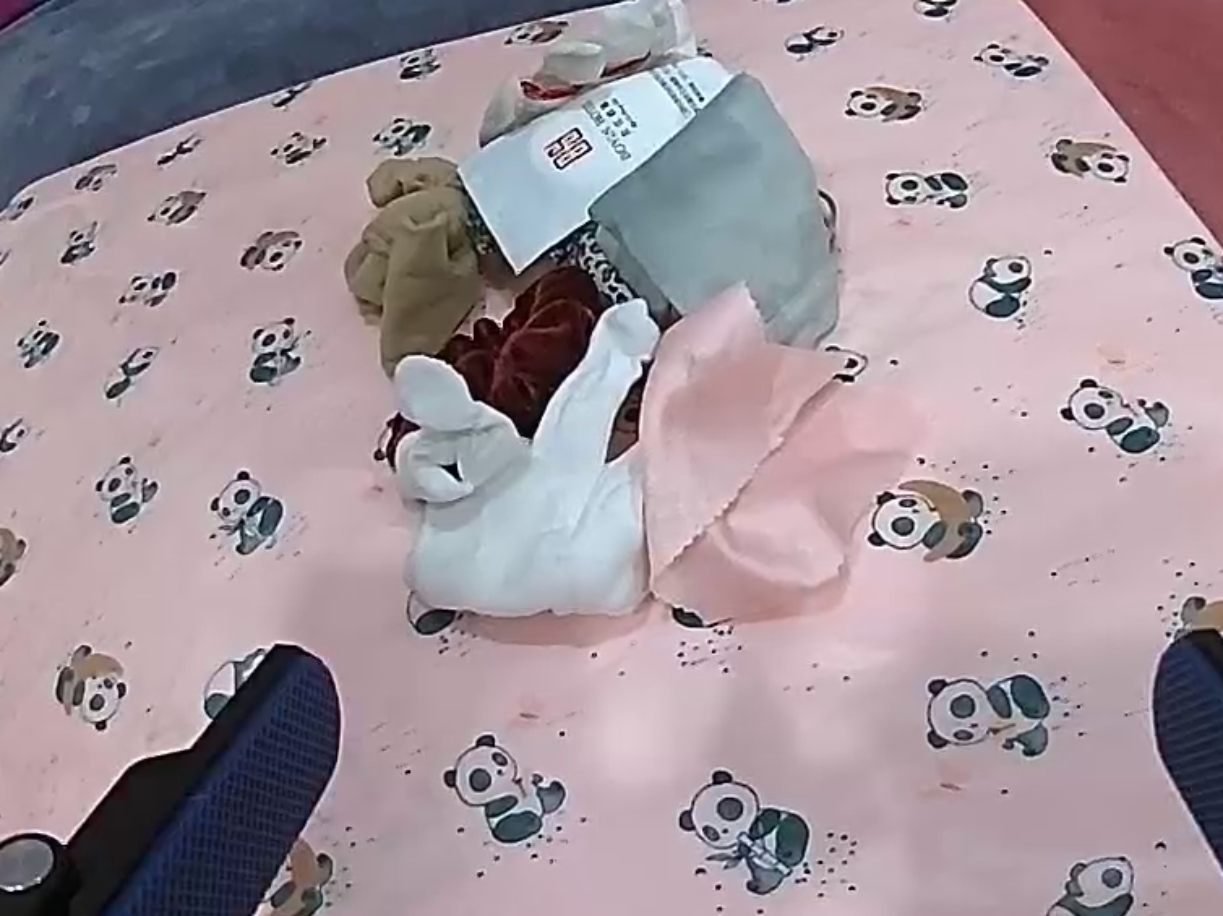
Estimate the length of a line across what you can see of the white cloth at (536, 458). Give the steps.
Real size: about 7.5 cm
Edges: (394, 458), (638, 458)
Size in pixels = 638 - 394 = 244 px
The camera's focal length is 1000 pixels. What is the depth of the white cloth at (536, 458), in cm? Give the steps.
Distance = focal length * real size / size in pixels = 1000 * 7.5 / 244 = 30.7 cm
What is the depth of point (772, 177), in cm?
33.0
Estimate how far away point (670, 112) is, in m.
0.362
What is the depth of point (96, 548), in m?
0.327
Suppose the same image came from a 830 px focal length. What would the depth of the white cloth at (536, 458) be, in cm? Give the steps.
Distance = focal length * real size / size in pixels = 830 * 7.5 / 244 = 25.5 cm
